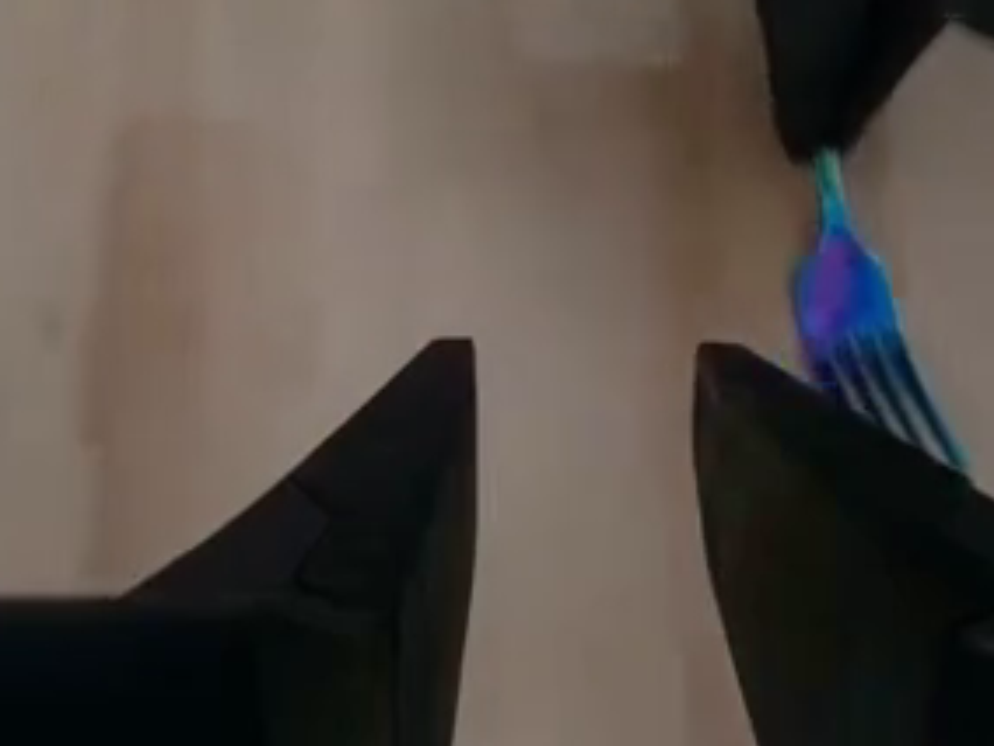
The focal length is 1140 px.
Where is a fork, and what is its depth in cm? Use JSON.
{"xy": [845, 302], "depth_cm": 26.7}
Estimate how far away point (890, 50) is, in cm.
24.4
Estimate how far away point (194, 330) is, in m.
0.246
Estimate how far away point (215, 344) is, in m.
0.245
